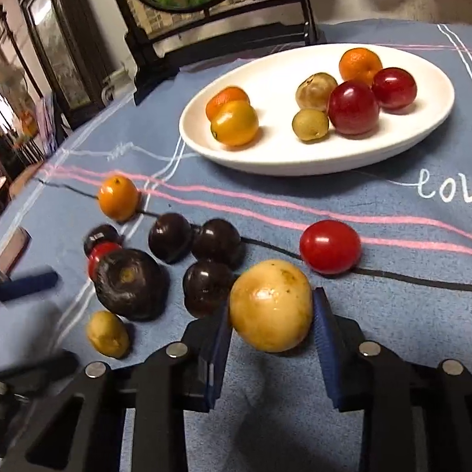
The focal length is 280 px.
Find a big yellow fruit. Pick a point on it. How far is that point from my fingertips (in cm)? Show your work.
Where the fingertips would meet: at (276, 303), depth: about 12.9 cm
Big yellow fruit: at (270, 305), depth: about 10.6 cm
Forward = object depth - fingertip depth = 10.6 - 12.9 = -2.3 cm
Right of the fingertips: about -0.3 cm
Down from the fingertips: about -0.6 cm
Total distance = sqrt(forward^2 + right^2 + down^2) = sqrt((-2.3)^2 + (-0.3)^2 + (-0.6)^2) = 2.4 cm
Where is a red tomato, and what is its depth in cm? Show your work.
Position in the image: (329, 247)
Edge pixels: (299, 247), (361, 247)
Apparent size = 361 - 299 = 62 px
Actual size: about 3.1 cm
Depth = focal length * actual size / apparent size = 280 * 3.1 / 62 = 14.0 cm
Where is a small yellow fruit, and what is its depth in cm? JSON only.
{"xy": [107, 333], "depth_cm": 13.1}
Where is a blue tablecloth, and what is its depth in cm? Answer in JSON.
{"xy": [437, 338], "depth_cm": 10.3}
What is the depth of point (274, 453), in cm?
9.1
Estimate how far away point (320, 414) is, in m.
0.099
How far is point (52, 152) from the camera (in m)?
1.427
